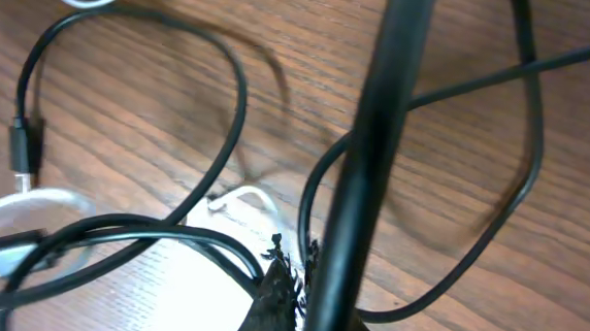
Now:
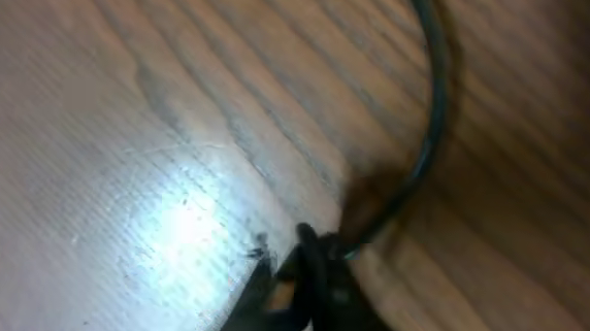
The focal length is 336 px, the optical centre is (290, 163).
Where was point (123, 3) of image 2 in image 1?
[159, 178]
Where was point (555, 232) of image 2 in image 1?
[499, 239]
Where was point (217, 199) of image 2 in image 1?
hidden
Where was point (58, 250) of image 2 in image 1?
out of view
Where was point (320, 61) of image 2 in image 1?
[305, 177]
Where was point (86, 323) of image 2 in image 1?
out of view
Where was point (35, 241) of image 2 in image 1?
out of view
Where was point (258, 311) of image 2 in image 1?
on the gripper
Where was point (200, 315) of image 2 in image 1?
out of view
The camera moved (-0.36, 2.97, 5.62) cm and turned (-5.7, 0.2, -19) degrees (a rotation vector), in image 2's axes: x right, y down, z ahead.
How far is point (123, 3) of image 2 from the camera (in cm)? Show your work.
Match in image 1: (159, 178)
Lens distortion: small
With the camera's turn undone = (159, 178) rotated by (5.7, -0.2, 19) degrees = (165, 101)
Disparity in y = 101 - 3 = 98 px
Pixels from centre = 101 - 163 = -62 px
Depth = (focal length × move down - pixels from centre × move ahead) / disparity = (336 × 2.97 - (-62) × 5.62) / 98 = (997.92 - (-348.44)) / 98 = 1346.36 / 98 = 13.7 cm
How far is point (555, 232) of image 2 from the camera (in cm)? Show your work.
Match in image 1: (499, 239)
Lens distortion: small
With the camera's turn undone = (499, 239) rotated by (5.7, -0.2, 19) degrees = (462, 266)
Disparity in x = 462 - 555 = -93 px
Pixels from centre = 462 - 290 = 172 px
Depth = (focal length × move right - pixels from centre × move ahead) / disparity = (336 × (-0.36) - 172 × 5.62) / (-93) = (-120.96 - 966.64) / (-93) = -1087.6 / (-93) = 11.7 cm
